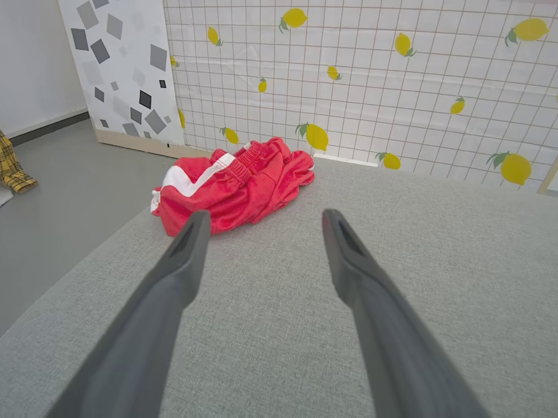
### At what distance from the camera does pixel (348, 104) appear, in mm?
Around 899 mm.

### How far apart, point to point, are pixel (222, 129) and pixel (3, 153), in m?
Around 0.860 m, point to point.

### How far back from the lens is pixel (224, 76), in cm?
I'd say 97.2 cm.

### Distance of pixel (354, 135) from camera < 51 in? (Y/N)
Y

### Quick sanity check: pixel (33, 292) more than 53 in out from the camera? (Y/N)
N

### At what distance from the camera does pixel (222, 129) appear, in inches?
That's 43.2 in.

